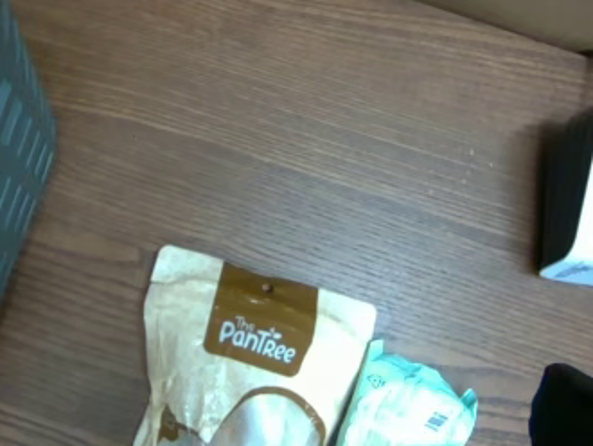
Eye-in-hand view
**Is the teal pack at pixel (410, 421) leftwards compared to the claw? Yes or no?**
No

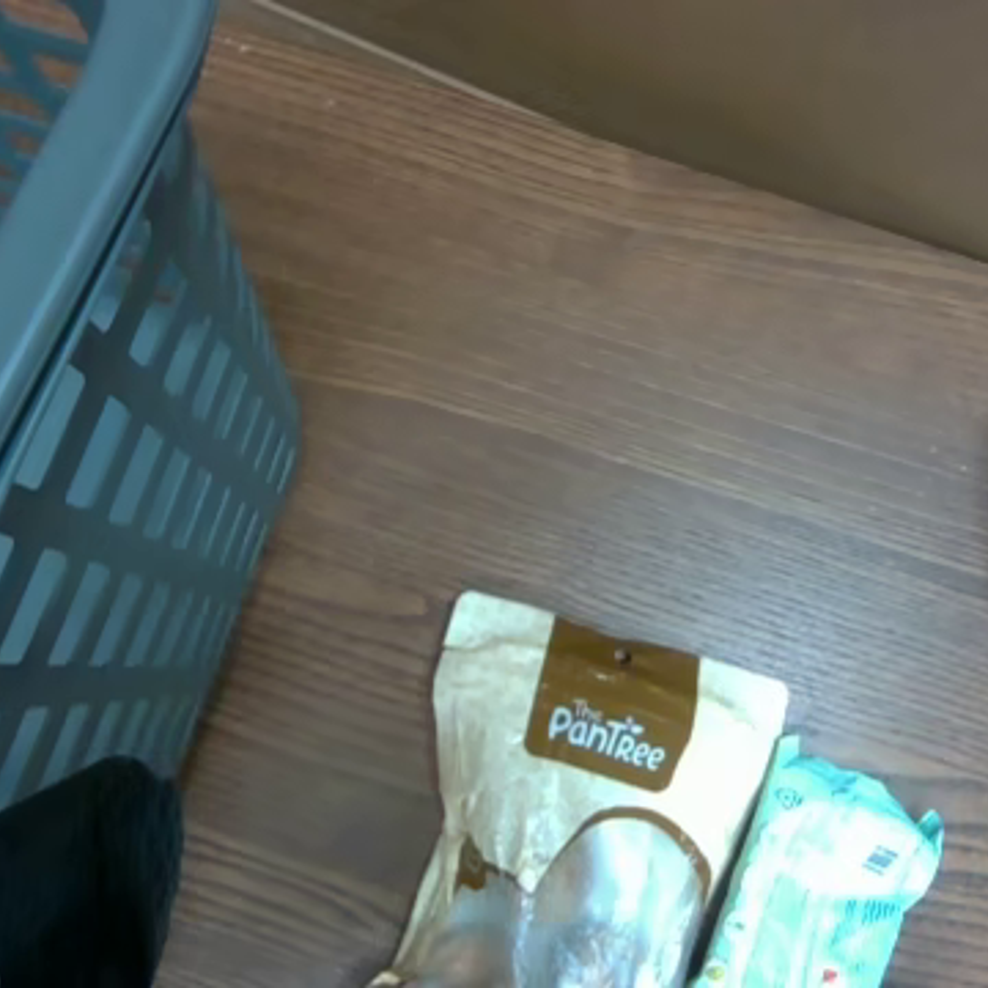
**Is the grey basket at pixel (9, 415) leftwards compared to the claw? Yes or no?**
Yes

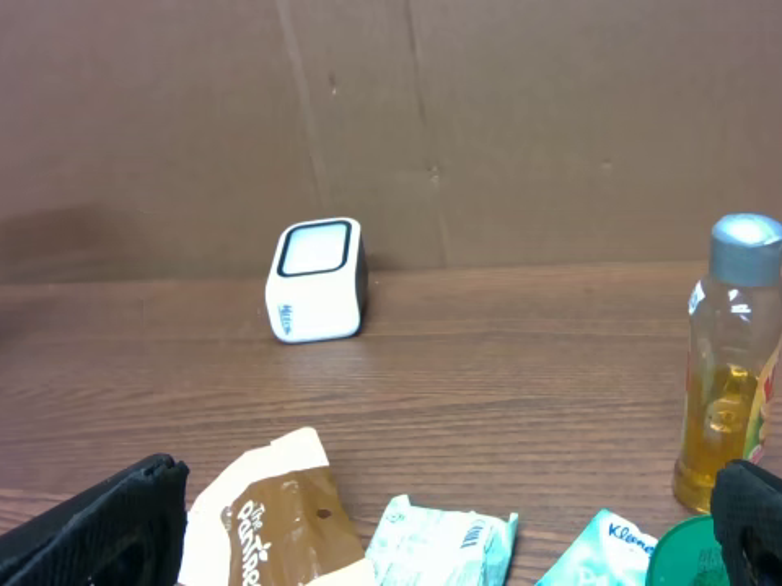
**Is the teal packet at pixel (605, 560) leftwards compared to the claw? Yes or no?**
No

